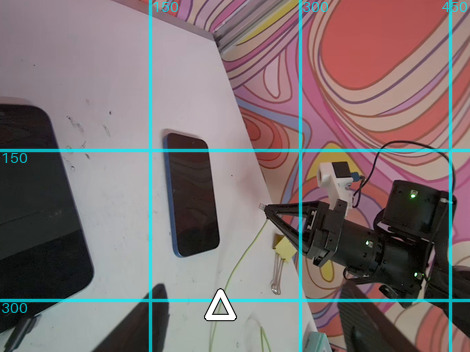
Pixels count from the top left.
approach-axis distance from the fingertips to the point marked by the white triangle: 0.126 m
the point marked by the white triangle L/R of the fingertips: Left
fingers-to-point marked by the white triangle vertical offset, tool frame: 0.191 m down
